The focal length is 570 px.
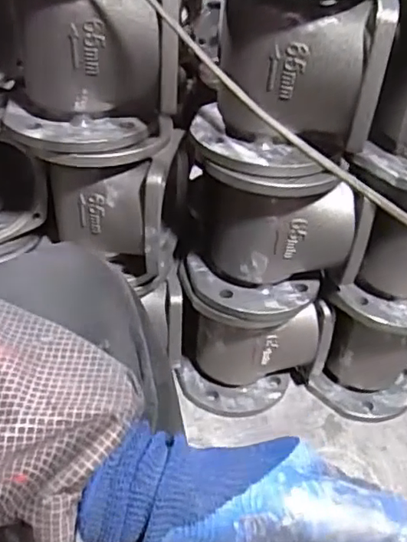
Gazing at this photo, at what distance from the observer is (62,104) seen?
61.4cm

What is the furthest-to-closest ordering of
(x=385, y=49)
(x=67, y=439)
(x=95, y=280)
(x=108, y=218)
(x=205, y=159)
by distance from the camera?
1. (x=108, y=218)
2. (x=205, y=159)
3. (x=385, y=49)
4. (x=95, y=280)
5. (x=67, y=439)

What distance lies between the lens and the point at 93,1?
53.6 cm

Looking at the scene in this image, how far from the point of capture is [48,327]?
0.287 m

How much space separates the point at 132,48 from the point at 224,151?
0.140 metres

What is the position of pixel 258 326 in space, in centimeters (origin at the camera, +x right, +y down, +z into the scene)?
(7.0, 7.0, 71.8)

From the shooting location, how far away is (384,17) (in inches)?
18.81

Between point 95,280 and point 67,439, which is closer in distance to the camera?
point 67,439

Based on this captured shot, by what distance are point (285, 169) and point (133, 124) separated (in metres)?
0.182

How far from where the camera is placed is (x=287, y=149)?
1.987 feet

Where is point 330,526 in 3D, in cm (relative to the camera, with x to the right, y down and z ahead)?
(5.3, 10.6, 24.0)

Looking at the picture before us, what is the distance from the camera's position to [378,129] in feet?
2.064

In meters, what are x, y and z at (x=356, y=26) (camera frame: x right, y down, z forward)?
(0.137, -0.220, 0.495)

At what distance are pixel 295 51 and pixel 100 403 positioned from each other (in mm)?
401

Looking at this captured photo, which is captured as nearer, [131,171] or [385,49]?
[385,49]

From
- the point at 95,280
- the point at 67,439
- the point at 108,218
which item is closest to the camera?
the point at 67,439

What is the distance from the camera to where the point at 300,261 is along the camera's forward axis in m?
0.694

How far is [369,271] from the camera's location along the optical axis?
700 millimetres

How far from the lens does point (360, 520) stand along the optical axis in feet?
0.796

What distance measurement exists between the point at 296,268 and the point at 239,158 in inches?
6.96

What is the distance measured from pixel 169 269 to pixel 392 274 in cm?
29.6

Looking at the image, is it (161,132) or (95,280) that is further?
(161,132)

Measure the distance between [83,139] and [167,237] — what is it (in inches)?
7.58
